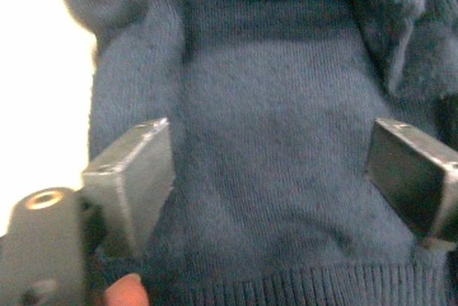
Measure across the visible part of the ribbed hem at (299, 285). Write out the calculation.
True size ≈ 13.3 cm
Endpoints: (207, 287), (449, 284)
Size in pixels = √((449 - 207)² + (287 - 284)²) = 242 px
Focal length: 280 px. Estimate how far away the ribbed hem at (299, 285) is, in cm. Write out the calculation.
Distance = focal length × true size / size in pixels = 280 × 13.3 / 242 = 15.4 cm
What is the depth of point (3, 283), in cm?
4.6
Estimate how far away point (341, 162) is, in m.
0.163
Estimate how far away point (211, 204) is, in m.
0.153
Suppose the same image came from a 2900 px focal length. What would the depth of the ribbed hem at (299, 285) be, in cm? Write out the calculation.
Distance = focal length × true size / size in pixels = 2900 × 13.3 / 242 = 159.4 cm
